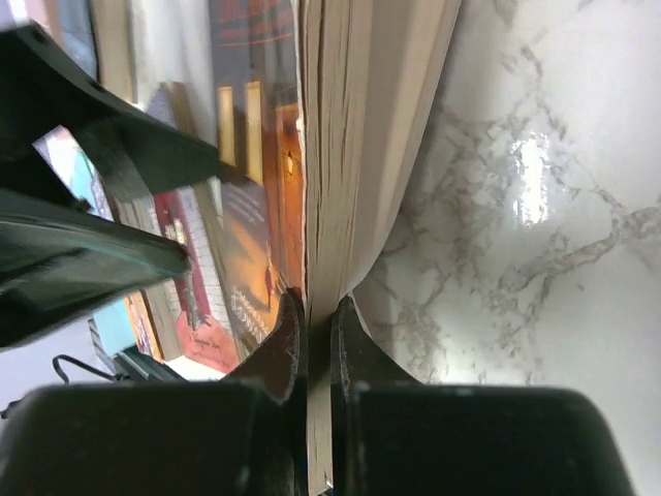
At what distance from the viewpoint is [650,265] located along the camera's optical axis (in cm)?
9.6

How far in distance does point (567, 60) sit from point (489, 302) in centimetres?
7.2

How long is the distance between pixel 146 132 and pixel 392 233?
150mm

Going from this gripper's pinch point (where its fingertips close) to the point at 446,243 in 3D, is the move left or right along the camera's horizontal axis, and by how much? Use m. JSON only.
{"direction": "right", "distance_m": 0.042}

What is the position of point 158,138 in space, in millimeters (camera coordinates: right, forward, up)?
(-93, 220, 60)

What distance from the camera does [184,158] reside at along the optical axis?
227 mm

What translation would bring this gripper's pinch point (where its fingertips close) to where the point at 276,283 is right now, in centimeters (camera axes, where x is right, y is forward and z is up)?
(-2.4, 4.8, 0.4)

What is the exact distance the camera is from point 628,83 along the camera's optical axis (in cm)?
9.2

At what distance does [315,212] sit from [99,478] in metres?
0.087

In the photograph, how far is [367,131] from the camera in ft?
0.370

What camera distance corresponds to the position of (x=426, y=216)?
141 mm

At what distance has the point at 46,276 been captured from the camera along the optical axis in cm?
15.2

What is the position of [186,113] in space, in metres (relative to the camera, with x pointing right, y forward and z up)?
(-0.091, 0.258, 0.087)

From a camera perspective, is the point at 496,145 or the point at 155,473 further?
the point at 496,145

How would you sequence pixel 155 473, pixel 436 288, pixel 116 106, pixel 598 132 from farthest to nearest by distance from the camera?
pixel 116 106 > pixel 436 288 > pixel 598 132 > pixel 155 473

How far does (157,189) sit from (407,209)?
6.35 inches

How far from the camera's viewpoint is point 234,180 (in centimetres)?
21.4

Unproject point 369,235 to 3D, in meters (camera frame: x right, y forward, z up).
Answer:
(0.013, 0.129, 0.004)

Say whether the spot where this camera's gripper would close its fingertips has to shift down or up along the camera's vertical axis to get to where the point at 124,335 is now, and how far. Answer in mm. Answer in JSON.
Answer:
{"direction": "down", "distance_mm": 100}

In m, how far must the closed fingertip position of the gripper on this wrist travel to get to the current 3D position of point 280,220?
0.051

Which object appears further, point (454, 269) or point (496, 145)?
point (454, 269)

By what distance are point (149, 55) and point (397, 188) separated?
0.806 feet

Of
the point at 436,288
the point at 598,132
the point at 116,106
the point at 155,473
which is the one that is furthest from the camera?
the point at 116,106

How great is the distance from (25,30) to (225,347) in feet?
0.682

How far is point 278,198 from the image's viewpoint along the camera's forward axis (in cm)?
18.0

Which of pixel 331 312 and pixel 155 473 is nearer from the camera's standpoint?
pixel 155 473

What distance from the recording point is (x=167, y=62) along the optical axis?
26.4 centimetres
